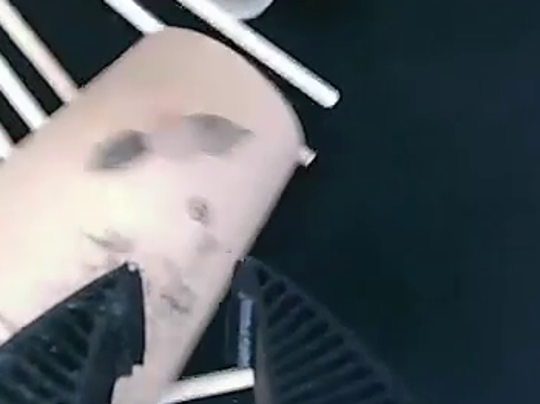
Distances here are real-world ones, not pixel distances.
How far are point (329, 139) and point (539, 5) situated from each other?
0.100 m

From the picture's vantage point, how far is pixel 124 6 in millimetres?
214

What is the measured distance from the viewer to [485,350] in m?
0.263

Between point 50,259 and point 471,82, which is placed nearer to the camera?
point 50,259

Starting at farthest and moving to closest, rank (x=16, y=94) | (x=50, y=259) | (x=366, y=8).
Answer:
1. (x=366, y=8)
2. (x=16, y=94)
3. (x=50, y=259)

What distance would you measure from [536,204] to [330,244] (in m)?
0.084

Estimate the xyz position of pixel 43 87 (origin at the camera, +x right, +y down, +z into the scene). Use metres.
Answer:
(-0.069, -0.035, 0.208)

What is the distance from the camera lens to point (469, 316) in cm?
26.1

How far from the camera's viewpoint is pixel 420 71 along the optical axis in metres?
0.255

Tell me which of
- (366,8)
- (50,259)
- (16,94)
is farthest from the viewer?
(366,8)

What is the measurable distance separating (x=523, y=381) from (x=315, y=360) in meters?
0.187

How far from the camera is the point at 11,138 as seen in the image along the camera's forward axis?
20.4 centimetres

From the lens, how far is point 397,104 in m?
0.252

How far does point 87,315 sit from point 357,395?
1.85 inches

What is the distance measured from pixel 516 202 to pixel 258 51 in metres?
0.114

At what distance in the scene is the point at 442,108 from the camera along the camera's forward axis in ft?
0.848

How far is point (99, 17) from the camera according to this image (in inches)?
8.42

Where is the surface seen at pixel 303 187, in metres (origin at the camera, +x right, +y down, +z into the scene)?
(0.011, -0.005, 0.238)

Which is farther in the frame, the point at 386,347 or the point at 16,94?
the point at 386,347

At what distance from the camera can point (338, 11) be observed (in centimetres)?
24.4

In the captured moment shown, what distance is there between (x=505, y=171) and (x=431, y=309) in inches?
2.29

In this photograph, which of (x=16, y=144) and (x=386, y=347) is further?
(x=386, y=347)

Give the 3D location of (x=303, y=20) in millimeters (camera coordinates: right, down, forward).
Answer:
(11, -61, 239)
